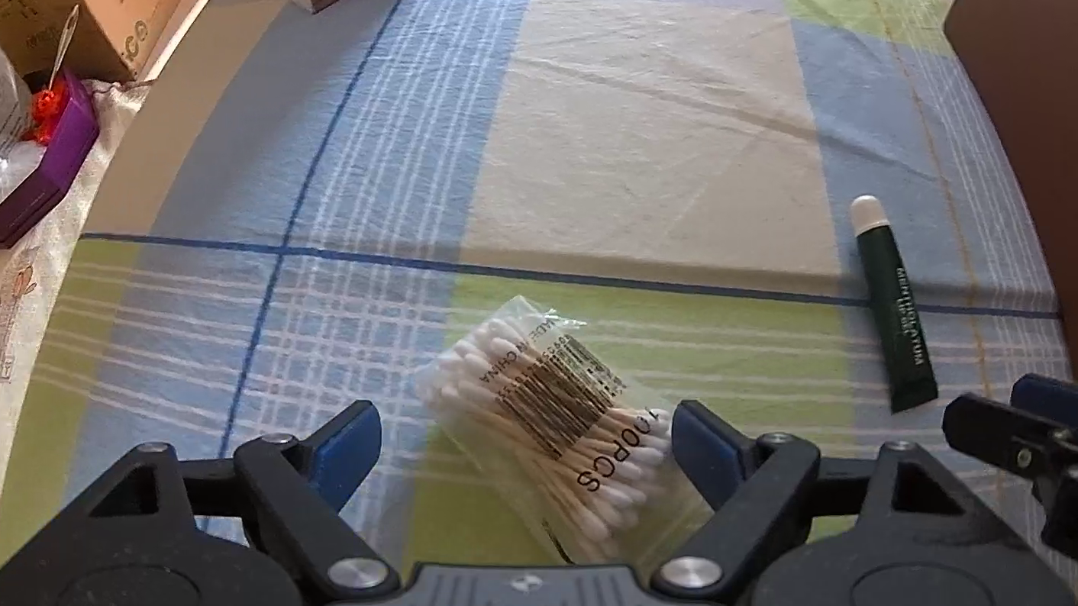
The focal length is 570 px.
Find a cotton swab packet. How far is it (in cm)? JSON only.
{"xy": [568, 439], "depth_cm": 13.9}
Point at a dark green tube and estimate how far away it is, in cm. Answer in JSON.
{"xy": [908, 363], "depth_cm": 17.0}
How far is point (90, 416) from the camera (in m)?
0.176
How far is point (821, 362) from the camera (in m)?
0.181
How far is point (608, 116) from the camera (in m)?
0.237
